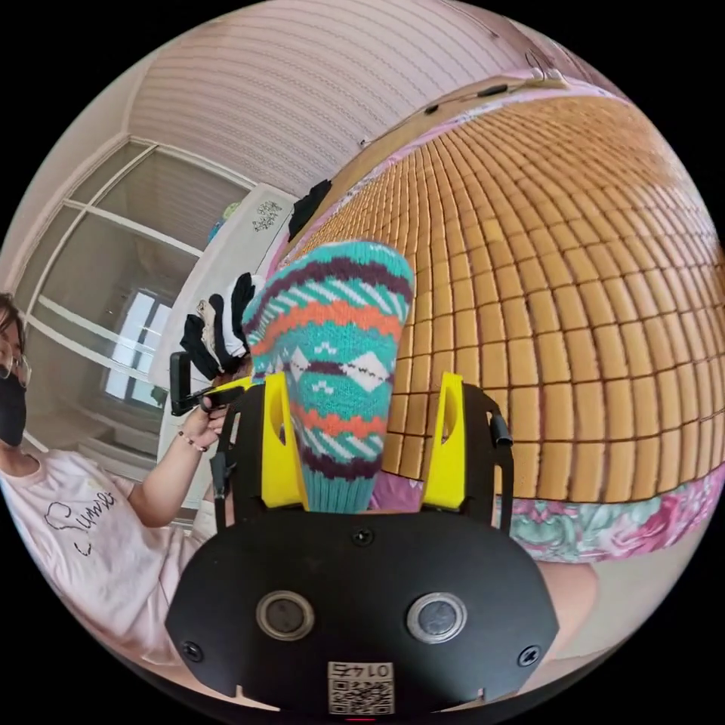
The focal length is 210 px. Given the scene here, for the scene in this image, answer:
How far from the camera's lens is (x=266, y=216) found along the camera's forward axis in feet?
4.49

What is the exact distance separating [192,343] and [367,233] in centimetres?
78.2

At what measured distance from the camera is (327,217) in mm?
814

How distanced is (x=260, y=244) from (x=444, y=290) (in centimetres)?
168.1

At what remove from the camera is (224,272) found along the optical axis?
1202 millimetres

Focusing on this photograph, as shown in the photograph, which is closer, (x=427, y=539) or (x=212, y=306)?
(x=427, y=539)

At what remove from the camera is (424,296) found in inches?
9.48

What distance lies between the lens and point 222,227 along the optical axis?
1.17 m

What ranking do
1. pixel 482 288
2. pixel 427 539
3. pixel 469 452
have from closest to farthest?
pixel 427 539 < pixel 469 452 < pixel 482 288

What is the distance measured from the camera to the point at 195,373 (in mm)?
1083

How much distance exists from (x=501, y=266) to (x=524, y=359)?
0.10 m

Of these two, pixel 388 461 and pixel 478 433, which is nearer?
pixel 478 433

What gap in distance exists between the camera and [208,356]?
2.505 feet

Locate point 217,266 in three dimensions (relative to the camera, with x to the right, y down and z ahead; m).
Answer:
(-1.021, -0.722, 1.169)

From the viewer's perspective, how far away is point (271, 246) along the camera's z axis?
1.40 metres

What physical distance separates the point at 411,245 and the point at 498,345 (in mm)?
224

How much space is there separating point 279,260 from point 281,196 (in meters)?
0.80

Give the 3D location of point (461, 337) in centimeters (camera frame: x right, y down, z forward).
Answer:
(9.4, -3.2, 18.8)

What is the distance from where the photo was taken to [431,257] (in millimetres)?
252

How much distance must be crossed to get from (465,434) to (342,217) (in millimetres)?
828

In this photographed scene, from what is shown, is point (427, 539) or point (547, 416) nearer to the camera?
point (427, 539)

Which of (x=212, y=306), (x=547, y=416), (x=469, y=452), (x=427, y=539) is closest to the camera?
(x=427, y=539)

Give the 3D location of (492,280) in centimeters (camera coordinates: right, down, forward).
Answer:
(12.9, -8.9, 17.7)
